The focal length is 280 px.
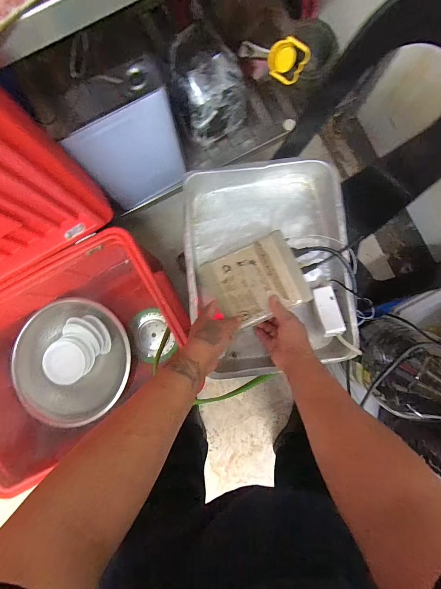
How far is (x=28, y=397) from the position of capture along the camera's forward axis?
0.812m

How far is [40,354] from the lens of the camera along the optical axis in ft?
2.839

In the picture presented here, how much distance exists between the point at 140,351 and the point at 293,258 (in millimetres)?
615

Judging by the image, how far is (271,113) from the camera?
88.3cm

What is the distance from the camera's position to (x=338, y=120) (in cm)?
94.6

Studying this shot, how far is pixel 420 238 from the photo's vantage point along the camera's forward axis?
94.7 cm

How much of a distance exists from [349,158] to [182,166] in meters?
0.624

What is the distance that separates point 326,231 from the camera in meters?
0.602

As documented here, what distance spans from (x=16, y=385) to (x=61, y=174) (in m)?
0.688

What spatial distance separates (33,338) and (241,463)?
82.1 cm

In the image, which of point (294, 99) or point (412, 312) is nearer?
point (412, 312)

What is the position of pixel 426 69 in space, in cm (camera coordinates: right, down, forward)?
(48.8, -53.2, 65.4)

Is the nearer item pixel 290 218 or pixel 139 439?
pixel 139 439

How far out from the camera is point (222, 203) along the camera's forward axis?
61.6 centimetres

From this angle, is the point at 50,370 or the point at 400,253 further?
the point at 400,253

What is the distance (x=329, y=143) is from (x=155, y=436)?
1110 mm

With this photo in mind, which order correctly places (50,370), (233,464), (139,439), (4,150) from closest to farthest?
(139,439) < (4,150) < (50,370) < (233,464)

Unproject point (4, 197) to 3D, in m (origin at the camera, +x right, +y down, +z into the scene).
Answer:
(-0.373, -0.167, 0.476)

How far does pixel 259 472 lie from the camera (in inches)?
39.26

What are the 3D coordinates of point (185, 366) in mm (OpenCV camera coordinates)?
(-49, 99, 381)

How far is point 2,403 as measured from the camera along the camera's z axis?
735 millimetres

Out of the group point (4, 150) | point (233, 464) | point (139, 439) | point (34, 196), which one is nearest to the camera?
point (139, 439)

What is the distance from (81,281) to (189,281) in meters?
0.459
